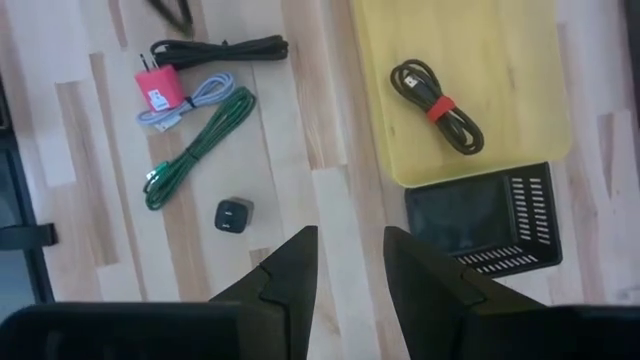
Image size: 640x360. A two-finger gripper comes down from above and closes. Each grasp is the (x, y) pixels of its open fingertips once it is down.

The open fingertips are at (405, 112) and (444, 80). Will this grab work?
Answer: Yes

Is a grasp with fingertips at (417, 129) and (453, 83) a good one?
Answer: Yes

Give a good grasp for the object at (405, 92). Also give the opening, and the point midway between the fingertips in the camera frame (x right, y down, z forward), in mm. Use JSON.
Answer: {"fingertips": [[410, 128], [454, 89]], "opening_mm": 68, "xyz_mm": [129, -84, 372]}

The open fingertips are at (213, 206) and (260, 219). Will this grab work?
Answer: Yes

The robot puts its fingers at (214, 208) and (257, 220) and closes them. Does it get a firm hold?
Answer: Yes

